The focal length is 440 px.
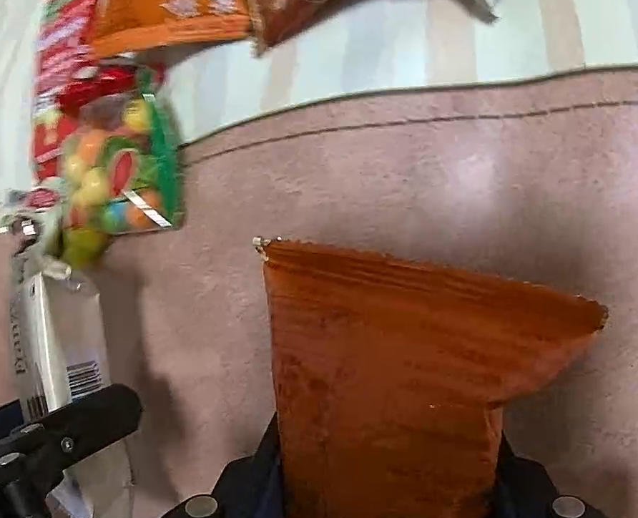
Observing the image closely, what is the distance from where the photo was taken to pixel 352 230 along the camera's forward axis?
0.500 feet

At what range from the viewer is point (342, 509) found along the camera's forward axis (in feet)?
0.282

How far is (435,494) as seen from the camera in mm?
78

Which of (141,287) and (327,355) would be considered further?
(141,287)

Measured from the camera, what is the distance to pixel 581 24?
0.365ft

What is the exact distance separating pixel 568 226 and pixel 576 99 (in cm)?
4.1

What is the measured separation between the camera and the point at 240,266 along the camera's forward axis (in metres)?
0.182

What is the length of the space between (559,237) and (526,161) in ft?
0.083

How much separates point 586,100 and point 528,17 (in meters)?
0.036

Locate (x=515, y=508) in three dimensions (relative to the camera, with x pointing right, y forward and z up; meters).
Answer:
(0.037, 0.069, -0.048)

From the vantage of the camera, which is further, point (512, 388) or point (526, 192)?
point (526, 192)

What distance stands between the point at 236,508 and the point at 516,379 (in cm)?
5.9

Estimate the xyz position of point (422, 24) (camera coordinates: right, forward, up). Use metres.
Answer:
(0.034, 0.142, 0.086)

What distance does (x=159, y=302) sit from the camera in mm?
209

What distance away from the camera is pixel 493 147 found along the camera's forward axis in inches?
5.03

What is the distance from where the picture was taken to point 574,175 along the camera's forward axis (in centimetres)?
11.5
